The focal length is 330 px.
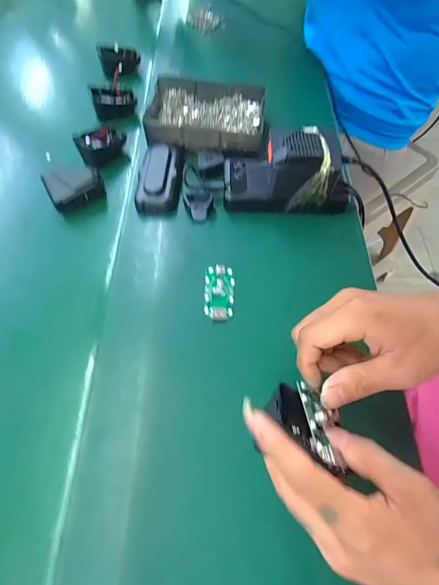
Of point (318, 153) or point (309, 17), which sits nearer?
point (318, 153)

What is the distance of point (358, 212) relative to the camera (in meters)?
0.43

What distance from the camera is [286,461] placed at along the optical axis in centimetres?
18.9

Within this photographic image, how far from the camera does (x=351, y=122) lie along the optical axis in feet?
2.03

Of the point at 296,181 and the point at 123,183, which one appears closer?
the point at 296,181

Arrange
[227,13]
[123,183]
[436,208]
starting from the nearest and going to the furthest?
[123,183]
[227,13]
[436,208]

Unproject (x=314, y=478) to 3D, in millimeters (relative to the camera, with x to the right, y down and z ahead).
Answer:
(52, 103, 186)

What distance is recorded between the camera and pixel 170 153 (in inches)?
17.16

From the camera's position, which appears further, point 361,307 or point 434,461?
point 434,461

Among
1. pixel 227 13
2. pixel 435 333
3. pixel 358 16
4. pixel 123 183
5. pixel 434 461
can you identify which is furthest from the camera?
pixel 227 13

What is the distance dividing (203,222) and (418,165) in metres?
0.67

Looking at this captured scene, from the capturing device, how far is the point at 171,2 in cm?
67.4

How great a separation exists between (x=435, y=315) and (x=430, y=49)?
0.54m

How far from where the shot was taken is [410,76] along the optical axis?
556mm

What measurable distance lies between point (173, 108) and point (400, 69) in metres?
0.38

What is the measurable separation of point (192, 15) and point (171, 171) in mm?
464

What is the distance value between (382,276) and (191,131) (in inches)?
36.37

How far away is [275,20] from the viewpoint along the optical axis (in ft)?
1.94

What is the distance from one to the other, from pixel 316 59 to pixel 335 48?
0.180 ft

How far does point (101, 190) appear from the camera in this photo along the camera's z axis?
44.6cm

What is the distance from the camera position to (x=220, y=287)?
368 millimetres

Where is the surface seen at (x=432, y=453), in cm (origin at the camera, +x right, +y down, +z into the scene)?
(22.5, 17.1, 35.5)

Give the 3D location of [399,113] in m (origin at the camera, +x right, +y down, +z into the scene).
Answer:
(0.315, -0.314, 0.587)
